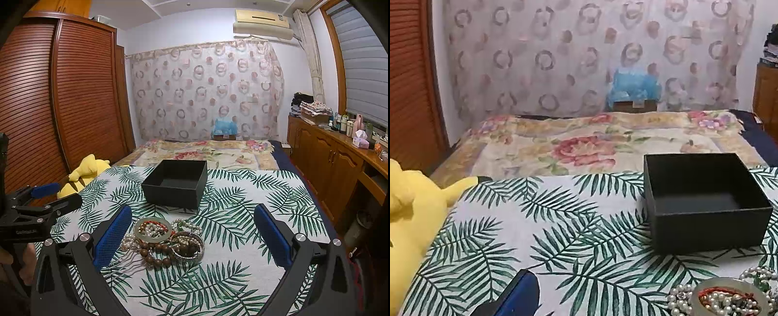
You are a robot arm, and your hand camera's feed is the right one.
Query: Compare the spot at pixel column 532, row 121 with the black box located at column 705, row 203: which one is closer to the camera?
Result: the black box located at column 705, row 203
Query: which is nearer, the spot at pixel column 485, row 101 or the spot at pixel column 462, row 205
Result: the spot at pixel column 462, row 205
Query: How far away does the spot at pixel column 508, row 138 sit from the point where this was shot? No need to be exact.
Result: 137 cm
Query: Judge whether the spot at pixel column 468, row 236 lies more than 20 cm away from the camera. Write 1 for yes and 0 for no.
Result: 1
